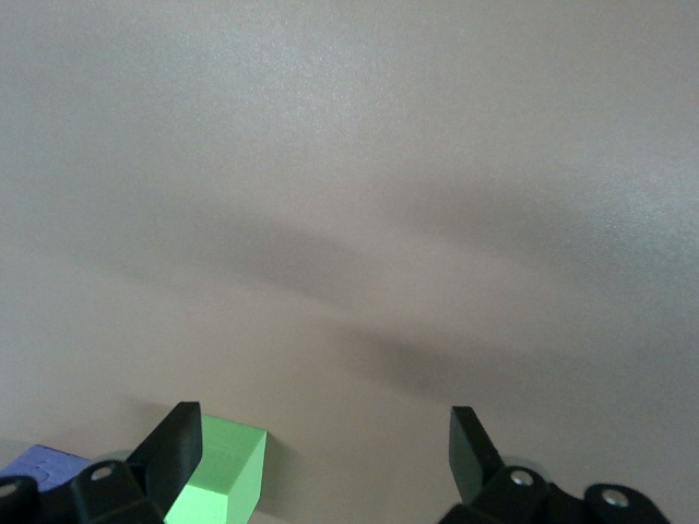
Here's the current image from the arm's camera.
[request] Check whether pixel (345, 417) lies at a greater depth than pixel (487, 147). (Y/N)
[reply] Y
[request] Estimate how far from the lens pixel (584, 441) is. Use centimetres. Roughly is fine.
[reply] 25 cm
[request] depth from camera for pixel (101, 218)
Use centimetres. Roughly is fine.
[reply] 27 cm
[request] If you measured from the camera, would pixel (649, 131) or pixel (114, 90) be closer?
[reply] pixel (649, 131)
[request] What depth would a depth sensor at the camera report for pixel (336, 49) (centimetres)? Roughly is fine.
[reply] 22 cm
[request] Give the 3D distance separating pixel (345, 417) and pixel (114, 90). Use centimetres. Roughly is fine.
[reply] 25 cm
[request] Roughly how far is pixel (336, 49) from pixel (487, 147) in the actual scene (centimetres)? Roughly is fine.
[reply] 9 cm
